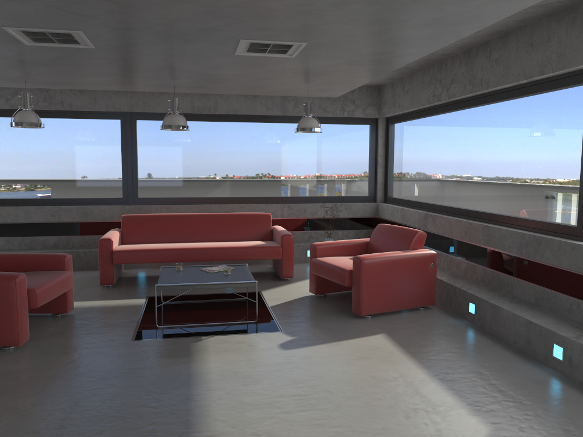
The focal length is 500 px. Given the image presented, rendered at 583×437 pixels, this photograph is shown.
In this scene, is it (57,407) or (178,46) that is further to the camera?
(178,46)

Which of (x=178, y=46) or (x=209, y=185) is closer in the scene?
(x=178, y=46)

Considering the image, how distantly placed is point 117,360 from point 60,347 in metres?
0.68

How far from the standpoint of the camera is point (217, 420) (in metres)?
3.21

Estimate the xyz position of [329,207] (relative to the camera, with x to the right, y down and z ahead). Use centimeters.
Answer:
(67, -19, 879)

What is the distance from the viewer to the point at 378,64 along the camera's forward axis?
5093mm

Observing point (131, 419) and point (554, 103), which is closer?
point (131, 419)

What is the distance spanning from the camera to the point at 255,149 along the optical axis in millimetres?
8595

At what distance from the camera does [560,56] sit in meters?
4.48

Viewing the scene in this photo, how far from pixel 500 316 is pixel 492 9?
2.80 meters

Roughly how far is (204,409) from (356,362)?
4.51 ft

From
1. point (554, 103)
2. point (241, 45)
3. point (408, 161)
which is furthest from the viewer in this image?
point (408, 161)

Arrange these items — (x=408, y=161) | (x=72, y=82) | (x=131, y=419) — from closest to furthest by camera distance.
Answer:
1. (x=131, y=419)
2. (x=72, y=82)
3. (x=408, y=161)

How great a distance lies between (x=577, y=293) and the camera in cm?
433

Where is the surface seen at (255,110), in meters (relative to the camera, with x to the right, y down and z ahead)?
(-0.60, -1.80, 8.37)

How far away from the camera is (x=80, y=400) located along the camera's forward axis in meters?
3.47

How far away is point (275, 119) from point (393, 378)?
18.4ft

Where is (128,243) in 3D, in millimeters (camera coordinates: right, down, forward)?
(-2360, 368, 7332)

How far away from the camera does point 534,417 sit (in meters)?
3.26

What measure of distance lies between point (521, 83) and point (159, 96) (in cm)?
535

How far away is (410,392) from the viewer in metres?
3.61

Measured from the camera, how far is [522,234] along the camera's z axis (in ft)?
16.5

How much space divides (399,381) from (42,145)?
6723 millimetres
